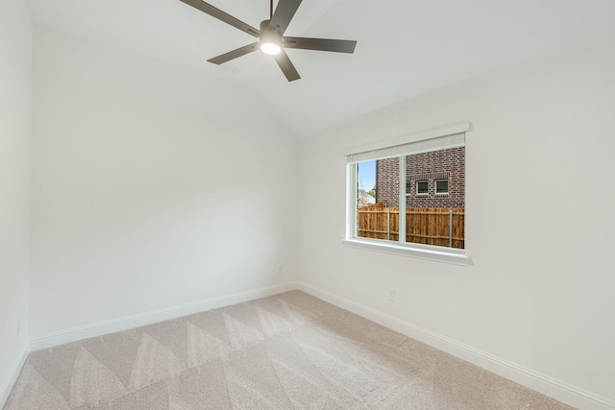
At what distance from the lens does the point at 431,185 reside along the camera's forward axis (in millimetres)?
2855

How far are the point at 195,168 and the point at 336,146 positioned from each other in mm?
1816

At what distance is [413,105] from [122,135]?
3.04 m

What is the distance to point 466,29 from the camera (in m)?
2.00

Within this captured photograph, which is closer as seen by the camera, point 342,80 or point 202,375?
point 202,375

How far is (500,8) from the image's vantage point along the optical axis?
5.90 feet

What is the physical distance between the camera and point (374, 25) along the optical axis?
2.24m

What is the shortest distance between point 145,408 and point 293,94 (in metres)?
3.33

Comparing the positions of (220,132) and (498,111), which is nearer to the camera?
(498,111)

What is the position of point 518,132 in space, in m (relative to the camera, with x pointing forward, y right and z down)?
(2.08, 1.60, -0.55)

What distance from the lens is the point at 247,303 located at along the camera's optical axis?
3.67 metres

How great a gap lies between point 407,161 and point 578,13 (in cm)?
162

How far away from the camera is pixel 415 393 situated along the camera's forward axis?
1.96 metres

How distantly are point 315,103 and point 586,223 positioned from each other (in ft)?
9.03

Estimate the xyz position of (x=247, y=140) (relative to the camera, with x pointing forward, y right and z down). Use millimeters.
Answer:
(3809, -830, -890)

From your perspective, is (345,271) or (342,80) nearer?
(342,80)

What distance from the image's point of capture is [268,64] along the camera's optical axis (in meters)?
3.17

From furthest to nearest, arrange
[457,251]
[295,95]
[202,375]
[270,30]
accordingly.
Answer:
1. [295,95]
2. [457,251]
3. [202,375]
4. [270,30]

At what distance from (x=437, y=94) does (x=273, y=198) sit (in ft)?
8.09

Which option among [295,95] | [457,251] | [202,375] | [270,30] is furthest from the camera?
[295,95]

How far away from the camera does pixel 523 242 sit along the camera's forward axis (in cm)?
207

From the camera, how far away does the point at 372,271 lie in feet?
10.5

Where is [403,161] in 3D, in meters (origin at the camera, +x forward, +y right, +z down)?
(3.01, 1.04, -0.47)
